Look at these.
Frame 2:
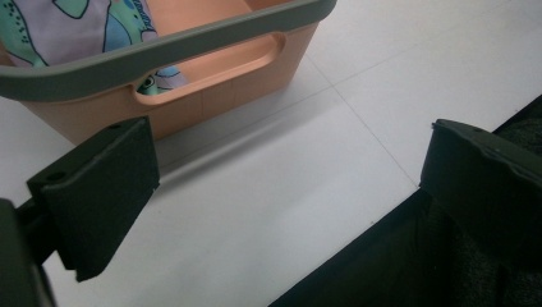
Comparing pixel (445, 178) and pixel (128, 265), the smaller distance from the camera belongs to pixel (445, 178).
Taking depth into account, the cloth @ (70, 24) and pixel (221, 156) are 10.6 cm apart.
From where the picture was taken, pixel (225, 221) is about 17.3 cm away.
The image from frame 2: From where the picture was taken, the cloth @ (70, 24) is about 12.2 cm away.
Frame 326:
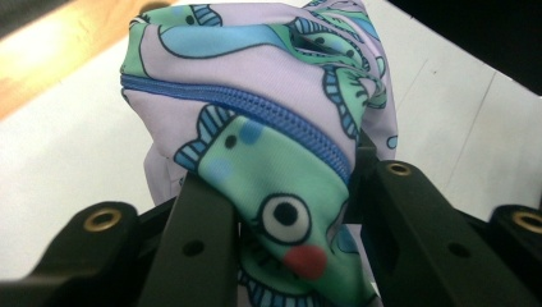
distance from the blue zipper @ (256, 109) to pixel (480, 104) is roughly 41.9 cm
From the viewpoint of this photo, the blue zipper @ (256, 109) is 6.9 cm away.
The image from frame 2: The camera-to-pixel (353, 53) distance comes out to 25.9 cm.
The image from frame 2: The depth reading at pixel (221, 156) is 19.2 cm.
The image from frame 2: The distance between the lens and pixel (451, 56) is 28.3 cm.
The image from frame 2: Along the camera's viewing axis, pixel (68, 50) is 12.4 cm out.
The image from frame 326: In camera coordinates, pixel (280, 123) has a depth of 6.9 cm.
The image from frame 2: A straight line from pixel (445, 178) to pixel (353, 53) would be 20.7 cm long.
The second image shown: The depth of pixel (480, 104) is 37.1 cm.
